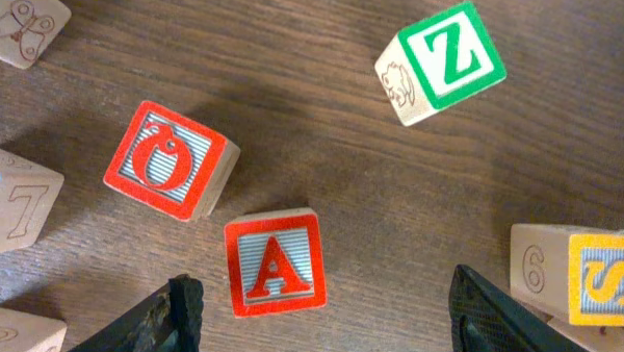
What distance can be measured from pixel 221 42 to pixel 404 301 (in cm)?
13.6

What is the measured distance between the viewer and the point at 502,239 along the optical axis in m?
0.148

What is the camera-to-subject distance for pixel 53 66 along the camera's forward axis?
141 millimetres

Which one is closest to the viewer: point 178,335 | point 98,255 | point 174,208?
point 178,335

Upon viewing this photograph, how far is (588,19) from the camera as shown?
0.156 meters

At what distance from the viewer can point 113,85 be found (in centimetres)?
14.2

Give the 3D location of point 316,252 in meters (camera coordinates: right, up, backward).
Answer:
(0.002, -0.025, -0.111)

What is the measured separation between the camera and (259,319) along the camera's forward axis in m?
0.140

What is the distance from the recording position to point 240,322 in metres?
0.140

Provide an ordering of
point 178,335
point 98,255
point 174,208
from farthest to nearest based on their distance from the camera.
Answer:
point 98,255, point 174,208, point 178,335

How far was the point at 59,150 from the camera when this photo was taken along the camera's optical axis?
0.139 metres

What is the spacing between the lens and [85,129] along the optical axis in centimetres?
14.0

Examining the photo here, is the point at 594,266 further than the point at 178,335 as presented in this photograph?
Yes

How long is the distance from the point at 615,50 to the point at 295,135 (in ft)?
0.512

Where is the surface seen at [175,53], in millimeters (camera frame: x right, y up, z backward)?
(-59, 52, -144)

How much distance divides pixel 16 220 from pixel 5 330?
3.8 centimetres

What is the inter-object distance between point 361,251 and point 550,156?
0.097 meters

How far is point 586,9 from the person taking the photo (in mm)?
156

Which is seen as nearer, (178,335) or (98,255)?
(178,335)

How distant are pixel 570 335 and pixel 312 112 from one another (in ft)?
0.443

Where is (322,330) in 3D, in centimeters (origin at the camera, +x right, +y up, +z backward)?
(0.5, -6.5, -14.1)

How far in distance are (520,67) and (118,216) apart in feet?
0.618

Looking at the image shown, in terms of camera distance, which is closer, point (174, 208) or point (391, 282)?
point (174, 208)
